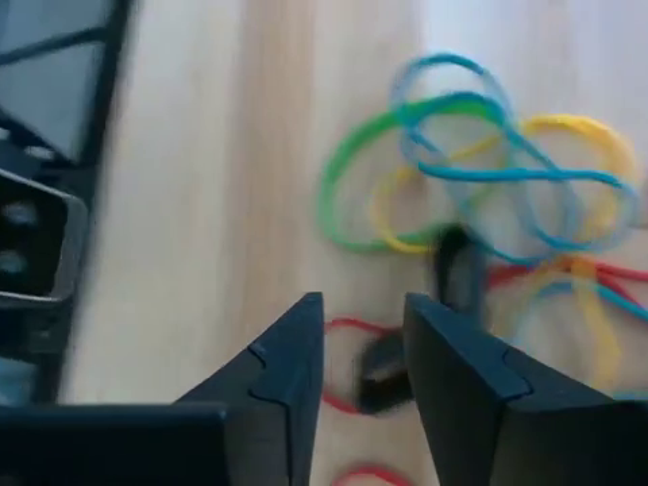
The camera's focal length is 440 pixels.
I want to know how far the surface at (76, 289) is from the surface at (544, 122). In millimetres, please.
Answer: 184 millimetres
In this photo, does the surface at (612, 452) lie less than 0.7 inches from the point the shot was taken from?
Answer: no
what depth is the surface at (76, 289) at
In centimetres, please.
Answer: 18.0 centimetres
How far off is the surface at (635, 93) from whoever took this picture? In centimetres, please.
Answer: 12.9 centimetres
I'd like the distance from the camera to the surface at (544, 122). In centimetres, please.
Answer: 13.5 centimetres
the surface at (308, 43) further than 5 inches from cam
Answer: yes
